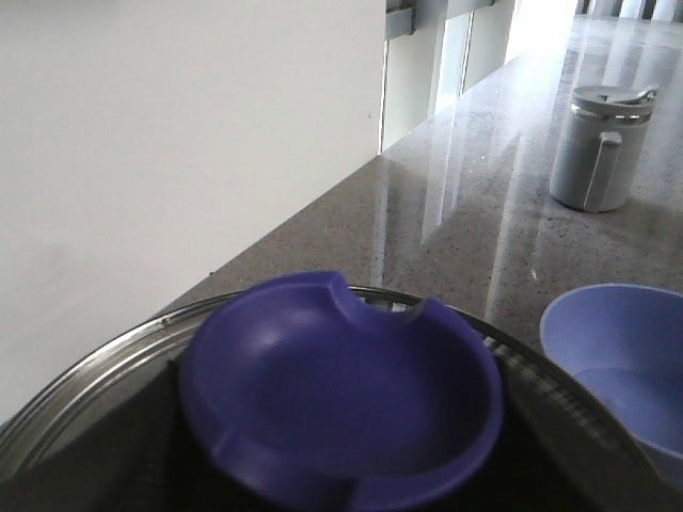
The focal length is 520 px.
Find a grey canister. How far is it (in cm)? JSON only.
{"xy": [605, 125], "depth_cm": 55.1}
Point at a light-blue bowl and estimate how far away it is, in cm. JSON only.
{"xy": [615, 335], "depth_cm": 37.5}
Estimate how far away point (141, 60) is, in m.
0.347
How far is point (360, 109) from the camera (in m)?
0.643
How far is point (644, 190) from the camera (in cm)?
65.2
